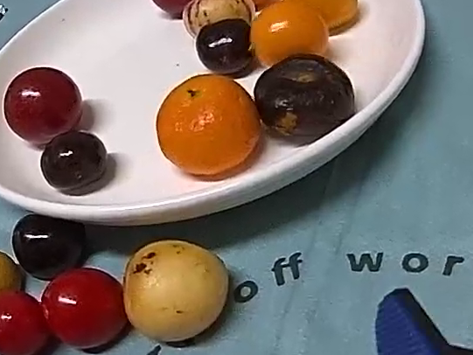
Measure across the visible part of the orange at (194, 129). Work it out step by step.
Real size ≈ 4.3 cm
Edges: (158, 142), (255, 110)
Size in the image = √((255 − 158)² + (142 − 110)²) = 102 px
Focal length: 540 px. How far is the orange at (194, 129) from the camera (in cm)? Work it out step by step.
Depth = focal length × real size ÷ size in the image = 540 × 4.3 ÷ 102 = 22.8 cm
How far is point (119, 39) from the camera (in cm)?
36.0
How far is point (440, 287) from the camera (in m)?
0.166
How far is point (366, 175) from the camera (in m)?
0.216
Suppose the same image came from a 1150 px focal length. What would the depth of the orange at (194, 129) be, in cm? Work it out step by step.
Depth = focal length × real size ÷ size in the image = 1150 × 4.3 ÷ 102 = 48.5 cm
